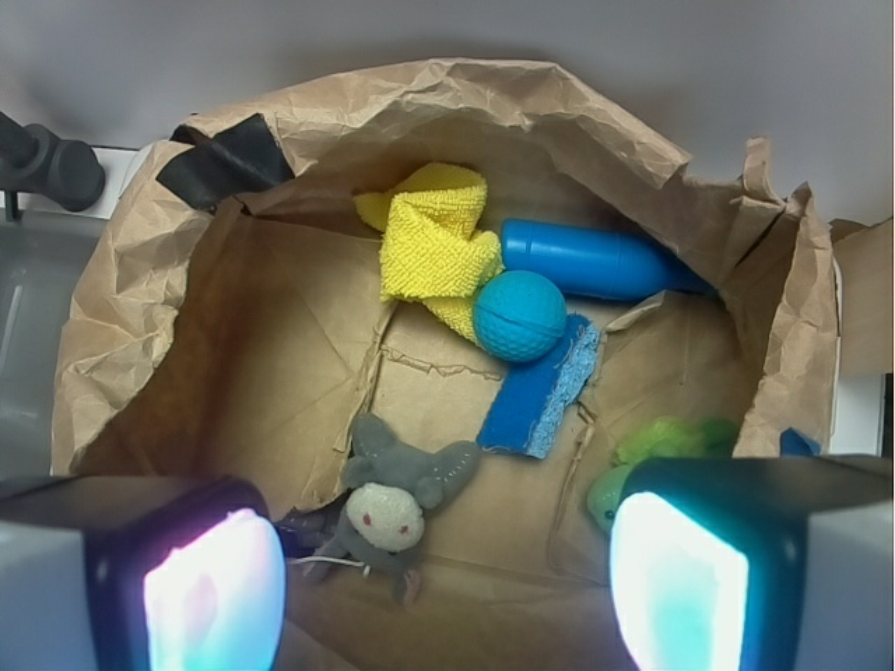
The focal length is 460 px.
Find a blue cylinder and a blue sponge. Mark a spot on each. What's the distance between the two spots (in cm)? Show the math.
Blue cylinder: at (595, 262), depth ~ 21.2 cm
Blue sponge: at (540, 400), depth ~ 20.2 cm
Difference in the image plane ~ 6.9 cm
Depth difference = 21.2 - 20.2 = 1.0 cm
Total distance = sqrt(difference in the image plane**2 + depth difference**2) = sqrt(6.9**2 + 1.0**2) = 7.0 cm
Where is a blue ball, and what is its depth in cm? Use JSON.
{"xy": [518, 315], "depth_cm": 18.6}
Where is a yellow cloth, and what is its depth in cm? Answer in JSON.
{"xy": [434, 245], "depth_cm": 18.5}
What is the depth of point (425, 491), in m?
0.187
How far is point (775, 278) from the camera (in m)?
0.143
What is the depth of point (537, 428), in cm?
19.9
